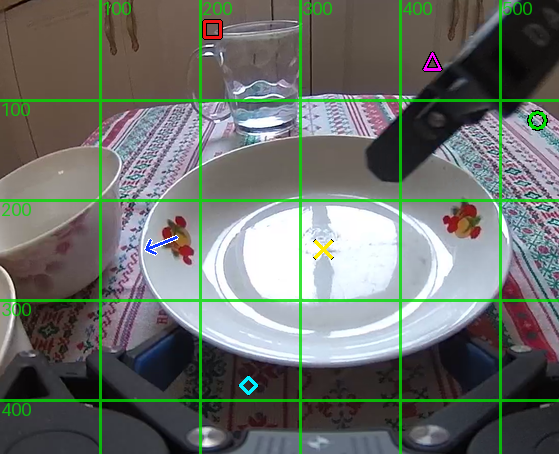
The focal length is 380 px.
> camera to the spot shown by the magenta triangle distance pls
82.6 cm.
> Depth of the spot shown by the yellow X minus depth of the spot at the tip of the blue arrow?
3.1 cm.
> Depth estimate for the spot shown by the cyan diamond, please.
14.4 cm.
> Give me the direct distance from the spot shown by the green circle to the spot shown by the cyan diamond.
42.0 cm.
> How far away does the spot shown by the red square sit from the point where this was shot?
80.0 cm.
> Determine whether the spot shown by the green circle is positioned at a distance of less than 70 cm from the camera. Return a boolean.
True
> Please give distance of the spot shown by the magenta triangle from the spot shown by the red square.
54.0 cm.
